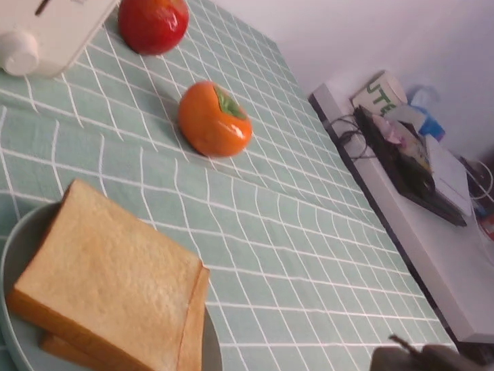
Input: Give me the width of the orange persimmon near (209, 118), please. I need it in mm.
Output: 88 mm
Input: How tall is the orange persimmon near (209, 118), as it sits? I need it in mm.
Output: 57 mm
